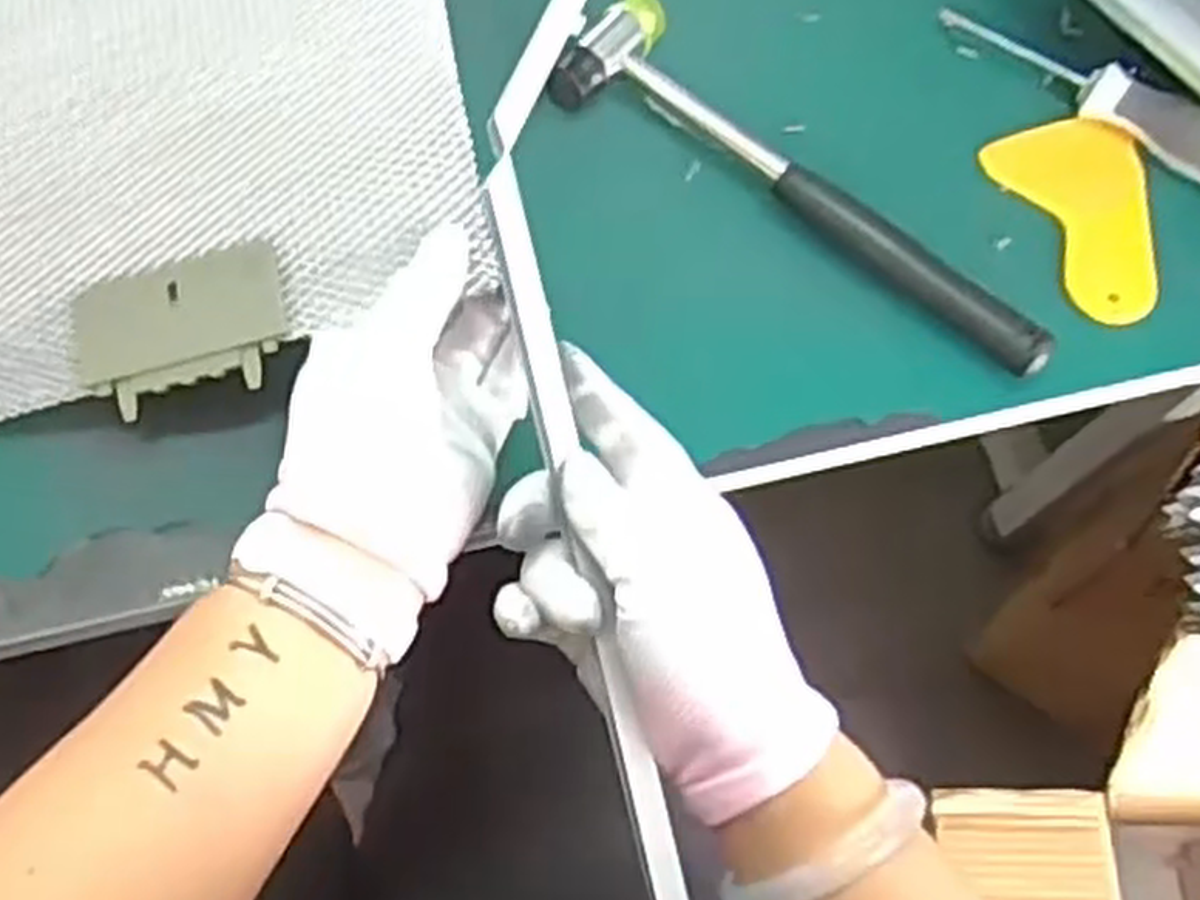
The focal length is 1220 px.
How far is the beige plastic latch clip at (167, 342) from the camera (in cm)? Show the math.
Edge pixels: (74, 362), (284, 306)
Real size across the view ≈ 8.6 cm
Apparent size = sqrt((284 - 74)^2 + (362 - 306)^2) = 217 px
Depth = focal length * real size / apparent size = 1220 * 8.6 / 217 = 48.4 cm
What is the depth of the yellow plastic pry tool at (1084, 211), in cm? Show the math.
Edge pixels: (1017, 131), (1144, 320)
Real size across the view ≈ 10.1 cm
Apparent size = sqrt((1144 - 1017)^2 + (320 - 131)^2) = 228 px
Depth = focal length * real size / apparent size = 1220 * 10.1 / 228 = 54.0 cm
